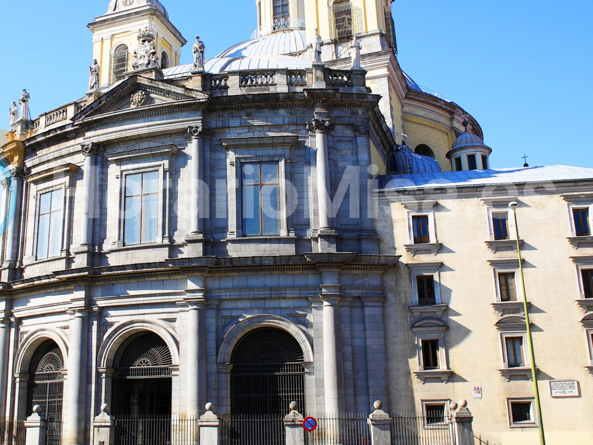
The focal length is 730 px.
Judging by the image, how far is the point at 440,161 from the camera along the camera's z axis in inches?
1861

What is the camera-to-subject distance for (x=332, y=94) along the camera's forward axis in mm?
30886

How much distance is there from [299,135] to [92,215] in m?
9.78

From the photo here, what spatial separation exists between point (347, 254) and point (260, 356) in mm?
5327

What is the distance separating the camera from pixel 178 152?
3113 centimetres

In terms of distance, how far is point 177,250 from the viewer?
30034 millimetres

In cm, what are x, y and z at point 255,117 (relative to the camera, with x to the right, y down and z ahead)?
(-174, -451, 3102)

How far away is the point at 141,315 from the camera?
29790mm

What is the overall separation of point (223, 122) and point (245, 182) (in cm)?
282

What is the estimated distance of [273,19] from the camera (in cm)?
5235

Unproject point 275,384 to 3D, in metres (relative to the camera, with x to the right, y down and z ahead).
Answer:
(-0.83, 6.33, 28.75)

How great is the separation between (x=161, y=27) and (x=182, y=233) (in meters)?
30.6

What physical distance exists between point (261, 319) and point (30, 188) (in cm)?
1473

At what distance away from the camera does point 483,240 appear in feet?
100

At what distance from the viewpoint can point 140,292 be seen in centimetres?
2990

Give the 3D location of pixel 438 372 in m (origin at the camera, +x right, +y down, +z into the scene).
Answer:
(5.43, 5.77, 28.96)

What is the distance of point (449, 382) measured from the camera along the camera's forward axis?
1142 inches

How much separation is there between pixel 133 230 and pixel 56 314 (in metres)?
5.26
